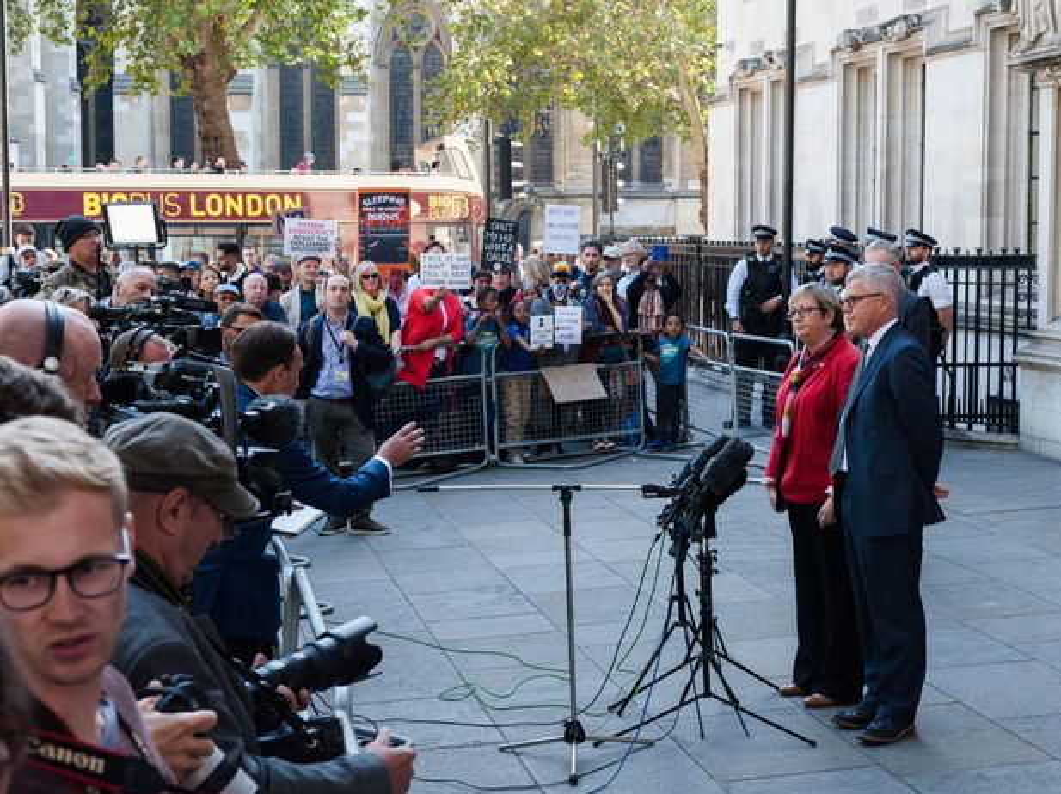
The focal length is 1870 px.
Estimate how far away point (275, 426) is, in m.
5.54
